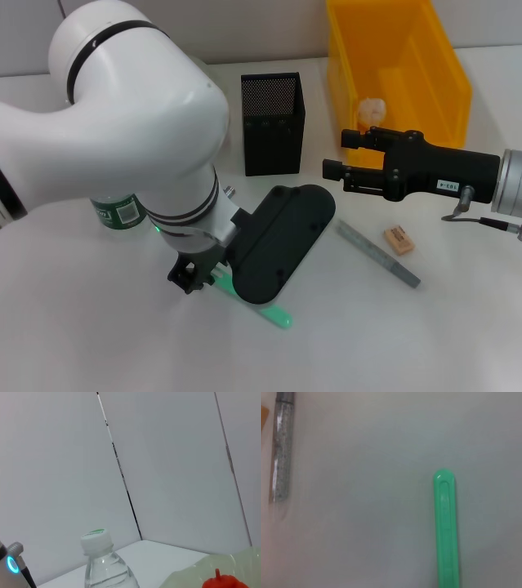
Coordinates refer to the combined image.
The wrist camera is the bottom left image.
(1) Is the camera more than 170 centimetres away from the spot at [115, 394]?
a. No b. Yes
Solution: a
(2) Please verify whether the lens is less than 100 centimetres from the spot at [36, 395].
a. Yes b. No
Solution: a
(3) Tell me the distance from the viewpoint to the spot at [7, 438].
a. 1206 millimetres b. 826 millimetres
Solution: b
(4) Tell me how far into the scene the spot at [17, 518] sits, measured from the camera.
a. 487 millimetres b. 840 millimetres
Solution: b
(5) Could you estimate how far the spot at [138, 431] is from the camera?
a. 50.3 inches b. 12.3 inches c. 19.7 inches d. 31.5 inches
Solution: d
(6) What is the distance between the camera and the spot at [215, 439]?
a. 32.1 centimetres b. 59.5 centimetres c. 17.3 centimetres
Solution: b
